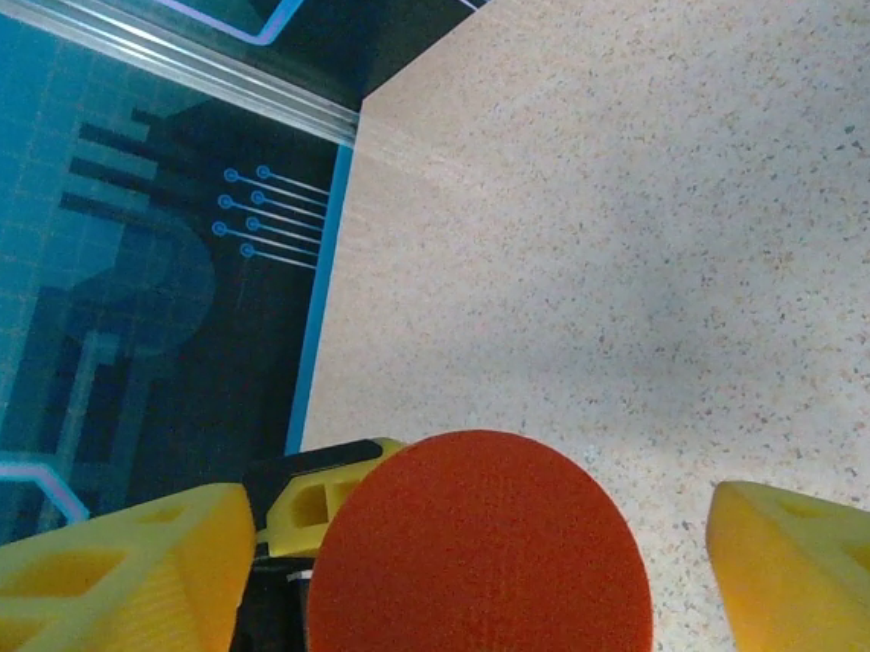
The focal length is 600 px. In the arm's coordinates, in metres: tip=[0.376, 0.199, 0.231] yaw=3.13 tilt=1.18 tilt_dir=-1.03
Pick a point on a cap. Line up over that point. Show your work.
Cap: at (480, 544)
Going straight down, the gripper lands at: (478, 514)
Offset right in the picture ≈ 0.000 m
Offset up in the picture ≈ -0.005 m
Picture right, in the arm's axes = (cos(yaw), sin(yaw)) = (cos(3.13), sin(3.13)) = (-1.000, 0.012)
Picture up, in the arm's axes = (-sin(yaw), cos(yaw)) = (-0.012, -1.000)
Move = offset right × picture right + offset up × picture up = 0.000 × (-1.000, 0.012) + (-0.005) × (-0.012, -1.000) = (0.000, 0.005) m
Goal = tip + move = (0.376, 0.199) + (0.000, 0.005) = (0.376, 0.204) m
Length of the move = √(0.000² + 0.005²) = 0.005 m
Already lined up (within 0.02 m)? 0.005 < 0.02, so yes
